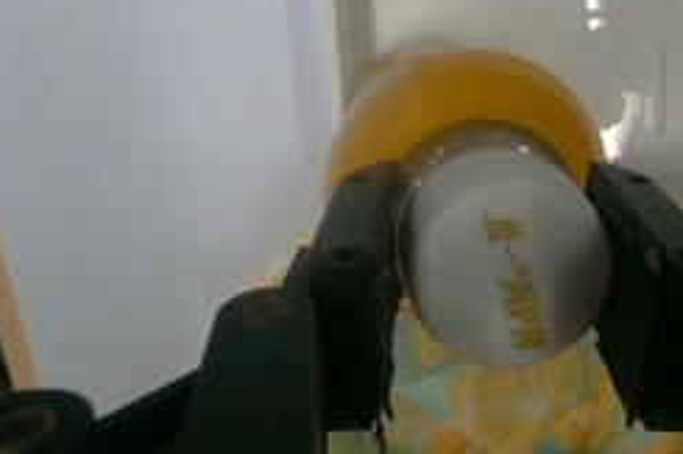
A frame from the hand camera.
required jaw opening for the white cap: 0.029 m
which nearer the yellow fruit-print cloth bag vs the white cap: the white cap
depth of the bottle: 0.122 m
